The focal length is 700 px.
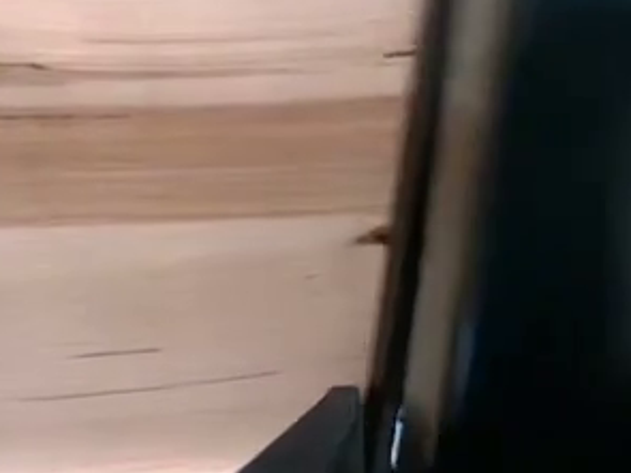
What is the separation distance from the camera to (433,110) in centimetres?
9.0

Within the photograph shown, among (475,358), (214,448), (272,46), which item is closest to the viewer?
(475,358)

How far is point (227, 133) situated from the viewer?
0.300 feet

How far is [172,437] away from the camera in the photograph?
0.359 feet

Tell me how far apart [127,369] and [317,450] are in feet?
0.12

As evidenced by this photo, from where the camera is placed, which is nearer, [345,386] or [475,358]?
[475,358]

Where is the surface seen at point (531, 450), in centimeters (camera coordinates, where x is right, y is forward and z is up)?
(1.9, 5.9, -1.9)

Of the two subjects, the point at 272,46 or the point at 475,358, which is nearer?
the point at 475,358

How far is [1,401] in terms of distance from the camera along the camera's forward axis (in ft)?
0.35

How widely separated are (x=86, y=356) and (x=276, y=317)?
2.8cm

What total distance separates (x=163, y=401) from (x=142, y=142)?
0.04 m

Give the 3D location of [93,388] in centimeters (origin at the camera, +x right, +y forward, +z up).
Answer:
(-3.3, 10.6, -2.3)

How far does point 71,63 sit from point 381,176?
40 mm

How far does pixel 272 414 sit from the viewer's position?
0.11 metres

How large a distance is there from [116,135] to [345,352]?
4.3 centimetres

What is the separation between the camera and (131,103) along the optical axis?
90 millimetres

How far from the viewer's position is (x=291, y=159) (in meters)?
0.09

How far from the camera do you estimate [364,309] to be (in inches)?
3.98

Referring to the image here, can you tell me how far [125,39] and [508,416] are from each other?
62mm

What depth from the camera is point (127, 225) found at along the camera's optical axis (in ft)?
0.32

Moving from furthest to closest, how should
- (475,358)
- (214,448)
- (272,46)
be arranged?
1. (214,448)
2. (272,46)
3. (475,358)

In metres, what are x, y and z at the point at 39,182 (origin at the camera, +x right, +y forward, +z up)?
(-0.035, 0.094, 0.007)
